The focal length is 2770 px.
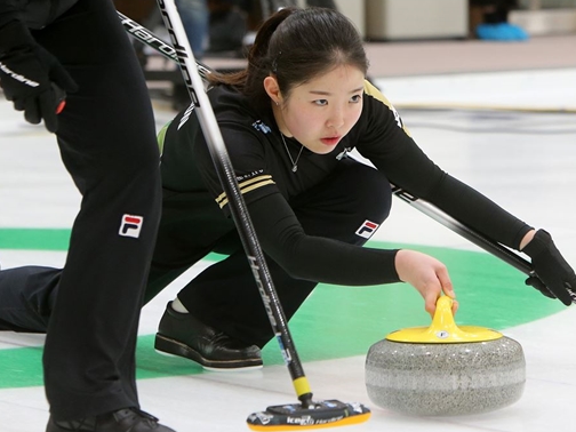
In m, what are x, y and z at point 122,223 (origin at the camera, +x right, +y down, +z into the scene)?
(-0.25, 0.01, 4.13)

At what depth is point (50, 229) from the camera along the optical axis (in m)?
8.88

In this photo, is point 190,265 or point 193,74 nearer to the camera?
point 193,74

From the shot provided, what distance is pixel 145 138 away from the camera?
414 centimetres

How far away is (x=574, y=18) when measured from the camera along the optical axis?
2912 cm

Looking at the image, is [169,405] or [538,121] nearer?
[169,405]

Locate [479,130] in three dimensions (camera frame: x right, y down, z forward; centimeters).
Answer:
(100, -44, 1438)

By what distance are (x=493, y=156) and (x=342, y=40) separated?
748 cm

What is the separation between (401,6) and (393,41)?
15.4 inches

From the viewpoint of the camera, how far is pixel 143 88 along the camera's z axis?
4245 millimetres

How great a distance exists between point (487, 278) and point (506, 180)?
3645 mm

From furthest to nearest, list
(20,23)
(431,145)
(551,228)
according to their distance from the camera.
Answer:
(431,145) → (551,228) → (20,23)

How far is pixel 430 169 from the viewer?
549cm

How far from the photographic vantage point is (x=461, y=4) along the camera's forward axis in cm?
2642

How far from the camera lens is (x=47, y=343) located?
163 inches

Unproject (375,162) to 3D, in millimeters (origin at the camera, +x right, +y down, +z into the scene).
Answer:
(176, -107, 5576)

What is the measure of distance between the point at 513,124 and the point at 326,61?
10.2 metres

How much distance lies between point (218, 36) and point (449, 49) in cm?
539

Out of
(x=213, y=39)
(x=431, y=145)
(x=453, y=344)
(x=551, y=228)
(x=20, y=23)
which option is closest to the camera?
(x=20, y=23)

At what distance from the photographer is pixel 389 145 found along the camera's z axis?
545cm

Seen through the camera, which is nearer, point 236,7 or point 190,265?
point 190,265

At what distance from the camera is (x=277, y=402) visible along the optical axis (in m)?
4.97

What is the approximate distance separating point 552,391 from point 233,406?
1.95ft
